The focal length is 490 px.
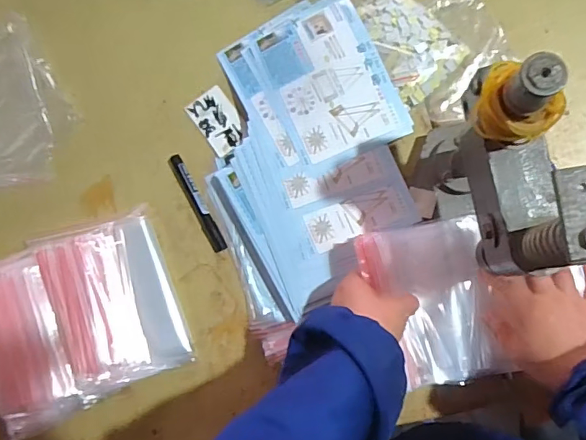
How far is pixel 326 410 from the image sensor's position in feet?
1.229

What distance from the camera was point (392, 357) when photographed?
42.5 cm

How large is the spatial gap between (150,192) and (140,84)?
5.60 inches

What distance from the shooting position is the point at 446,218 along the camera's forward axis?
22.13 inches

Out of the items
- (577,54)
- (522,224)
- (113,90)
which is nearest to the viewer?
(522,224)

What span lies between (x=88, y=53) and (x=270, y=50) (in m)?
0.240

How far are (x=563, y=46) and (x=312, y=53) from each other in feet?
1.002

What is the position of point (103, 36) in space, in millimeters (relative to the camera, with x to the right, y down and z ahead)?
(-244, -237, 656)

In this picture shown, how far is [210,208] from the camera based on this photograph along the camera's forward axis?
62.4 cm

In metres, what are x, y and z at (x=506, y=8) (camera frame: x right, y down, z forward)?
(0.265, -0.261, 0.607)

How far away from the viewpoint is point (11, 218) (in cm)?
65.6

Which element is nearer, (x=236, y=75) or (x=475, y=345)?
(x=475, y=345)

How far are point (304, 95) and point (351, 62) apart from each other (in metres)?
0.068

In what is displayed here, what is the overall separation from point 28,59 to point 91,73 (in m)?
0.081

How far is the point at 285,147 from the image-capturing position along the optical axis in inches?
23.18

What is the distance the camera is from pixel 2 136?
65.1 centimetres

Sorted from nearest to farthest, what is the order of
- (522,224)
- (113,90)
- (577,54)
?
(522,224) < (577,54) < (113,90)

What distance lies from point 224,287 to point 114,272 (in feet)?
0.439

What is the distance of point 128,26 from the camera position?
2.156 feet

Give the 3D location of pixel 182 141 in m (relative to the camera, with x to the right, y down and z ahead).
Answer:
(-0.142, -0.101, 0.642)

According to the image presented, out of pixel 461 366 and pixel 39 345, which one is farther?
pixel 39 345

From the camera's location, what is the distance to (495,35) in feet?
1.971

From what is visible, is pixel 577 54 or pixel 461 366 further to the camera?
pixel 577 54
